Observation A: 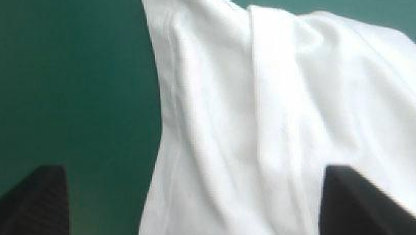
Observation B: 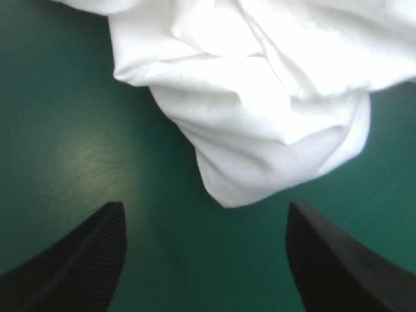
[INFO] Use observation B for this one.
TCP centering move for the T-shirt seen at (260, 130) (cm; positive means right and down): +2, -3
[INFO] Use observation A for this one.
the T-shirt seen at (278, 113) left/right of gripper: right
